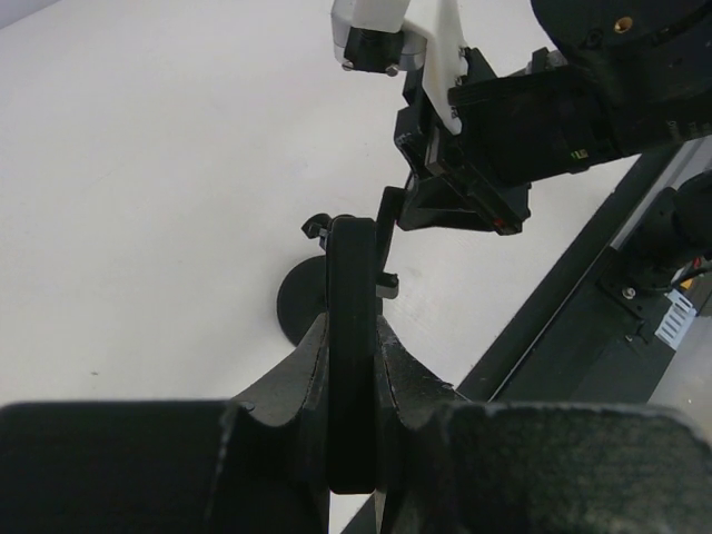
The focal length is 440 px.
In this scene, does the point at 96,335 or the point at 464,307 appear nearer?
the point at 96,335

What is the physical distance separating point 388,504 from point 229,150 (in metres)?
0.51

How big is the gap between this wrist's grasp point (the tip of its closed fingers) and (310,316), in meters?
0.31

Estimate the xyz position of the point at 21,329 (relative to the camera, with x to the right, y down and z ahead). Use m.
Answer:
(-0.329, 0.054, 0.422)

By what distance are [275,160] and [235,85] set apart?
0.407 ft

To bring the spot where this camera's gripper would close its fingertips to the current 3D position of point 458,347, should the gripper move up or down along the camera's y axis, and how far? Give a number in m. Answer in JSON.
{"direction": "down", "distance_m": 0.063}

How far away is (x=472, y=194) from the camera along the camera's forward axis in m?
0.23

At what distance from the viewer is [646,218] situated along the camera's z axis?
55.6cm

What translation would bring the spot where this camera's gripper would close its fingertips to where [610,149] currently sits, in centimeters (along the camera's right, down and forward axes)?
(11.5, -7.3, 4.5)

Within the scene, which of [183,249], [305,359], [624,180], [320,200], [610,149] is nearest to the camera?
[305,359]

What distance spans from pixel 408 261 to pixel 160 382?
0.947 feet

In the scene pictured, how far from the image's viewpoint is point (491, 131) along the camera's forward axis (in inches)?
8.46

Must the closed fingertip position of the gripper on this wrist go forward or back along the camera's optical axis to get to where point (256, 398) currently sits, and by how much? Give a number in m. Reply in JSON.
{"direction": "back", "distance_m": 0.071}

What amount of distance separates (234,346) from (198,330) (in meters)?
0.04

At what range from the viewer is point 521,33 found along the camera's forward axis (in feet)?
2.16

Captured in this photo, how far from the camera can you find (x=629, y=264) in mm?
533

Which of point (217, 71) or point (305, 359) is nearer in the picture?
point (305, 359)

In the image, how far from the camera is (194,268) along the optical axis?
1.529 feet

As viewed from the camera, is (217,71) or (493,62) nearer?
(217,71)

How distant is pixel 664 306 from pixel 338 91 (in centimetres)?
48.9

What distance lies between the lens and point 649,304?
52.0 cm

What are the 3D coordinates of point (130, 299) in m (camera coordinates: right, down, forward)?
(-0.234, 0.026, 0.446)

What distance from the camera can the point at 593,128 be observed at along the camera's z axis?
0.626 feet

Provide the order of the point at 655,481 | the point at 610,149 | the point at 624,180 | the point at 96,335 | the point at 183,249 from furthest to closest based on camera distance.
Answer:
the point at 624,180, the point at 183,249, the point at 96,335, the point at 610,149, the point at 655,481

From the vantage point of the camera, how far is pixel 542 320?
504 mm

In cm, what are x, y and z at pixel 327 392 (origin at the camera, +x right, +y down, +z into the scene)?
(-0.7, 2.8, 10.2)

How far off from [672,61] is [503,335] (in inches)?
15.14
